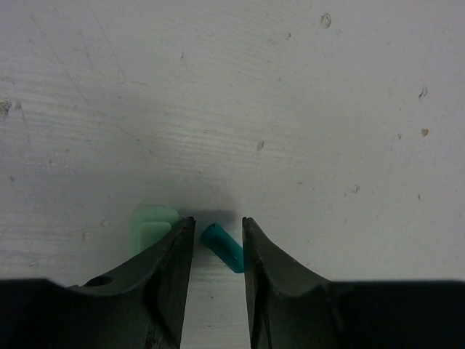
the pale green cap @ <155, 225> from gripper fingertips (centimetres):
3.4
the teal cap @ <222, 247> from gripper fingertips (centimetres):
1.5
